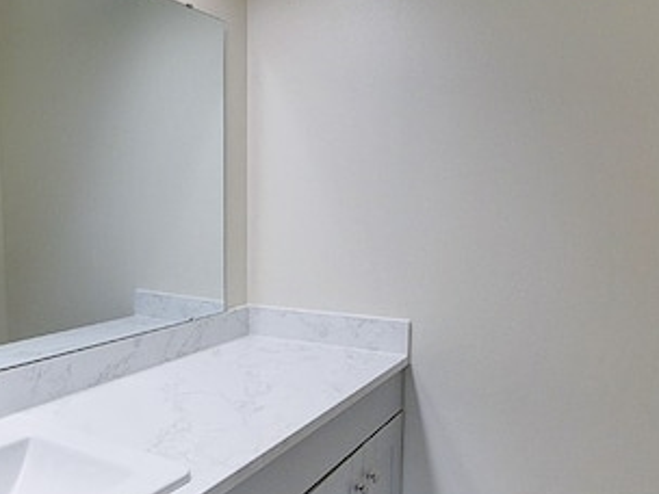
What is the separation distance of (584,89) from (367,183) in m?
0.58

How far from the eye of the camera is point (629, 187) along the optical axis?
156 centimetres

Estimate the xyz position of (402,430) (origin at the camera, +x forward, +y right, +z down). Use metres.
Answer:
(1.82, 0.20, 0.55)

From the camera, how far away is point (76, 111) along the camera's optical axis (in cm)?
152

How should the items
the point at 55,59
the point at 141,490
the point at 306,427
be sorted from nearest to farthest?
the point at 141,490, the point at 306,427, the point at 55,59

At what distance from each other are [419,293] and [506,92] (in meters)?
0.58

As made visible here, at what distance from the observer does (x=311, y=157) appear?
1.89 metres

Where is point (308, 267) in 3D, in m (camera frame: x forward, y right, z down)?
(1.92, -0.08, 0.07)

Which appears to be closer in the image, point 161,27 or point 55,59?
point 55,59

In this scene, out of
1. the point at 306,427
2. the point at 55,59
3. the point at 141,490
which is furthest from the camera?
the point at 55,59

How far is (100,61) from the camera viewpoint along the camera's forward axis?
1.58 metres

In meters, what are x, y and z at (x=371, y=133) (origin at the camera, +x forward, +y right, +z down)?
(1.80, 0.11, -0.33)

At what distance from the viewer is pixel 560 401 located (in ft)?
5.42

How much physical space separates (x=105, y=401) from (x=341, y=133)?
1.05 meters

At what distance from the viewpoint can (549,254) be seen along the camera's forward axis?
64.5 inches

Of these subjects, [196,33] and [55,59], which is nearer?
[55,59]

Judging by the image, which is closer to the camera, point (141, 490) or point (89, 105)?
point (141, 490)

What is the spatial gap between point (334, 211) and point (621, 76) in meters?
0.79

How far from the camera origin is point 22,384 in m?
1.22

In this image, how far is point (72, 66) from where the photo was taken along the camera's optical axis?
1.50 meters

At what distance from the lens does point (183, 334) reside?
1.74 m

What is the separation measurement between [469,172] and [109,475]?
1.20 m

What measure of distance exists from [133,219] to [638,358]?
136cm
